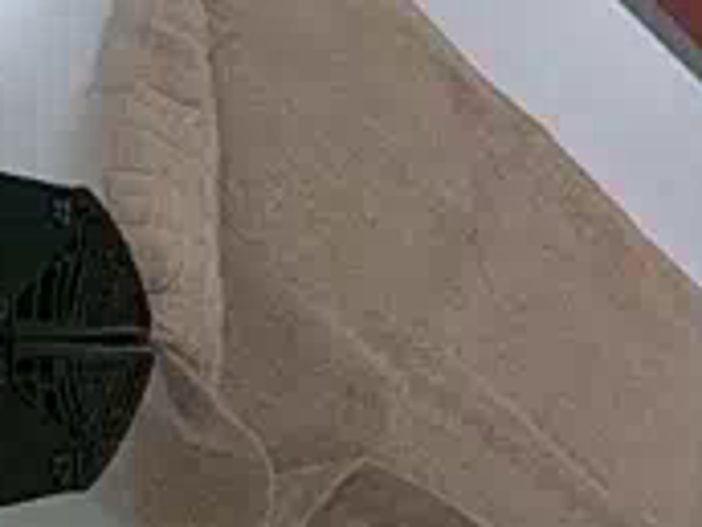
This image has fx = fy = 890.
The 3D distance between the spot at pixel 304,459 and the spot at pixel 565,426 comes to 14.2 centimetres.
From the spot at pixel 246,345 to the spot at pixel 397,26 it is 19.4 centimetres.
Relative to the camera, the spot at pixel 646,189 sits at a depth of 51.1 centimetres.
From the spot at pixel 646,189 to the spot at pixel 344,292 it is 23.2 centimetres.
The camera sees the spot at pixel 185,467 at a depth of 30.7 centimetres.
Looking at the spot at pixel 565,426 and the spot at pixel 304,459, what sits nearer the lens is the spot at pixel 304,459.
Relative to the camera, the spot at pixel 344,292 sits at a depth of 37.2 centimetres.
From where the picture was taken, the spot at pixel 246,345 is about 33.9 centimetres away.
